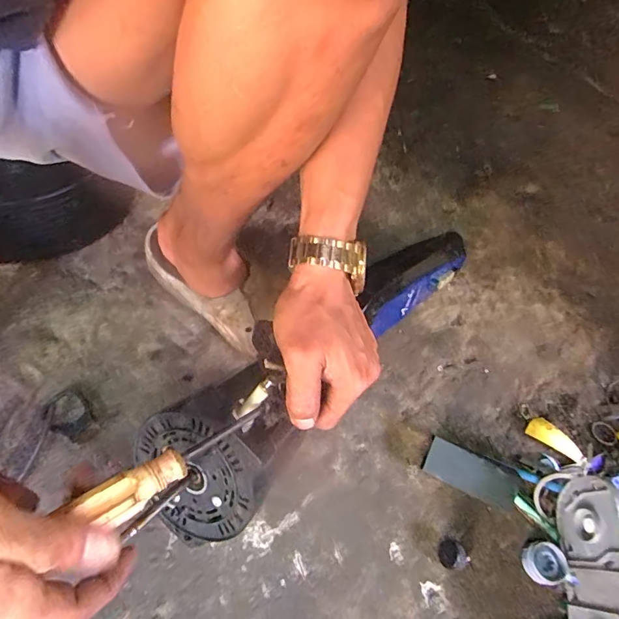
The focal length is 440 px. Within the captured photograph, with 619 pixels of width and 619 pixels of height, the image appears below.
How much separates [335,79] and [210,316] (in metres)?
0.352

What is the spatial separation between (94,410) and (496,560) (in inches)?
17.61

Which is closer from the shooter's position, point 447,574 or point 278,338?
point 278,338

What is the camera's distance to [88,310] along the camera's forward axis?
555mm

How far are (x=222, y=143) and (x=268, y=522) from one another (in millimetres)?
362

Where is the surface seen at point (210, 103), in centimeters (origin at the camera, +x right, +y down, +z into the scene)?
(-5.4, -11.2, 23.7)

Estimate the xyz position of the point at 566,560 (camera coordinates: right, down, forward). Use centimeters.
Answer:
(24.8, 24.2, 42.1)

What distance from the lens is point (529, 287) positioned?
2.072 ft

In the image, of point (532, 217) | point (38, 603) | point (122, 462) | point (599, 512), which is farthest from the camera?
point (532, 217)

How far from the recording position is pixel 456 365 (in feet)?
1.817

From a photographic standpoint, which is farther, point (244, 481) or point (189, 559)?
point (189, 559)

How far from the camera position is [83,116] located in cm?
34.5

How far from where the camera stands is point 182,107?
0.256m

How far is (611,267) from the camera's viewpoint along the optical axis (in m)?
0.676

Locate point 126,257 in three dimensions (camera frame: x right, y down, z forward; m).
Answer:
(-0.254, -0.073, 0.606)

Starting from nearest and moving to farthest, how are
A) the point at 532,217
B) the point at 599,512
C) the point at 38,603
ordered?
the point at 38,603 → the point at 599,512 → the point at 532,217

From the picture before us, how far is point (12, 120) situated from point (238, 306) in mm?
258

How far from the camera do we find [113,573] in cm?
24.6

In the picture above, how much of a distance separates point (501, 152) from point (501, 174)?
78mm

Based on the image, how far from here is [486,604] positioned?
41.2 centimetres

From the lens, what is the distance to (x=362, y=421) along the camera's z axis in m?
0.509

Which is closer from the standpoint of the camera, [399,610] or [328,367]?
[328,367]

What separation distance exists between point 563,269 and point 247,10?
64.5cm
